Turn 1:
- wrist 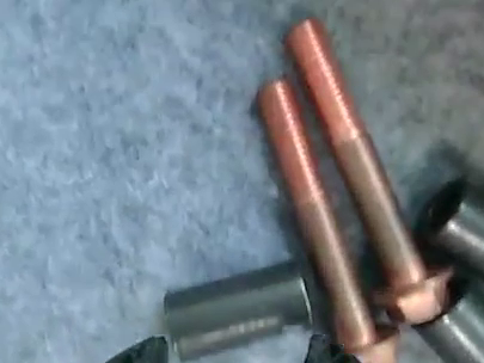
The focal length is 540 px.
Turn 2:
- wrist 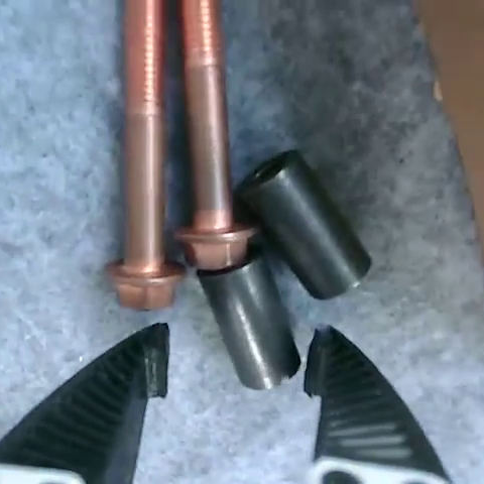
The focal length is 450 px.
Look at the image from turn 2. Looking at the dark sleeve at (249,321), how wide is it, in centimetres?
~2 cm

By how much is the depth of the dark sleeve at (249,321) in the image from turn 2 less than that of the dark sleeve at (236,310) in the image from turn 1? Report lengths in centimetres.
3 cm

